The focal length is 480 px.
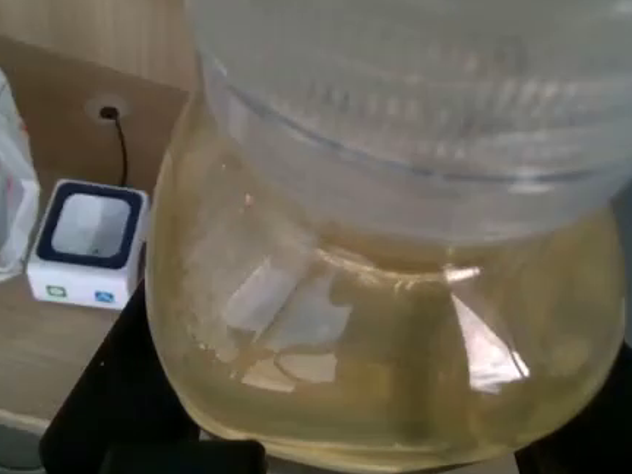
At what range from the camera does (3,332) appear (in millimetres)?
459

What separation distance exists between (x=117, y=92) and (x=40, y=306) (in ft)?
1.18

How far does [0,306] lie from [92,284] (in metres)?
0.11

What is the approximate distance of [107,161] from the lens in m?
0.61

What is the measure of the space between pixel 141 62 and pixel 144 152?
0.17 metres

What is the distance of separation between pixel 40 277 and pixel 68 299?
0.04 metres

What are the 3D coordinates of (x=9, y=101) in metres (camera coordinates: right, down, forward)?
(-0.310, -0.137, 0.466)

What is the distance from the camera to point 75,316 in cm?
48.3

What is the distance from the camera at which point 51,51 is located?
2.344ft

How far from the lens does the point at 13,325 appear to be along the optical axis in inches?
18.31

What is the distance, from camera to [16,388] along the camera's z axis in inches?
17.05

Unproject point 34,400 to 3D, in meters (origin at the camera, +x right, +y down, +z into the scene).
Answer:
(-0.261, 0.151, 0.429)

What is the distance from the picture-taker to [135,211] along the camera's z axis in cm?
49.9

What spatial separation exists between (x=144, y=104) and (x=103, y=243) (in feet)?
0.97

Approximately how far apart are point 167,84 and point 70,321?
0.41 metres

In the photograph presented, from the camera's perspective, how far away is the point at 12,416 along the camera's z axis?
42.2 cm

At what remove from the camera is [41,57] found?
0.70m

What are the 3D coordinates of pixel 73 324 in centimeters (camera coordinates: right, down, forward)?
(-24.8, 8.9, 47.7)
